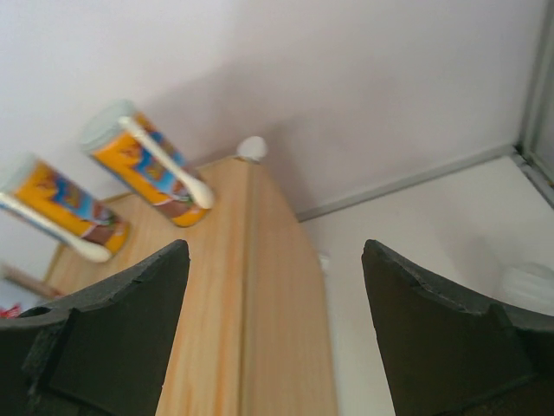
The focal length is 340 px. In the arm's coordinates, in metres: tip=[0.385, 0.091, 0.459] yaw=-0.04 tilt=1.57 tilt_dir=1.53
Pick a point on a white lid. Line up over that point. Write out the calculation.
White lid: at (528, 285)
Spot straight below the gripper: (393, 401)
Offset right in the picture ≈ 0.190 m
Offset up in the picture ≈ 0.092 m
Picture right, in the arm's axes = (cos(yaw), sin(yaw)) = (cos(-0.04), sin(-0.04)) = (0.999, -0.040)
Picture up, in the arm's axes = (-sin(yaw), cos(yaw)) = (0.040, 0.999)
Move = offset right × picture right + offset up × picture up = 0.190 × (0.999, -0.040) + 0.092 × (0.040, 0.999) = (0.193, 0.084) m
Goal = tip + move = (0.385, 0.091) + (0.193, 0.084) = (0.578, 0.175) m
Length of the move = √(0.193² + 0.084²) = 0.210 m
Already lined up (within 0.02 m)? 0.210 ≥ 0.02, so no
